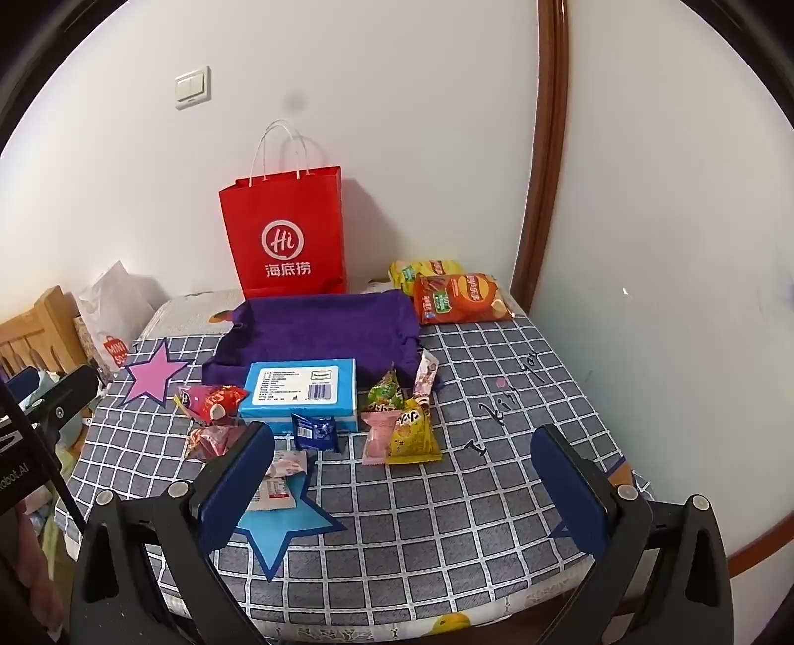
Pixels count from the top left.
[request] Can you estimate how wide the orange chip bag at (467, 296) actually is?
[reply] 9.6 centimeters
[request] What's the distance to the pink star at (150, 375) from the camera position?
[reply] 42.9 centimeters
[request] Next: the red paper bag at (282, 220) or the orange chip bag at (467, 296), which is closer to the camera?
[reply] the red paper bag
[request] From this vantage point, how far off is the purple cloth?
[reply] 55.6 centimeters
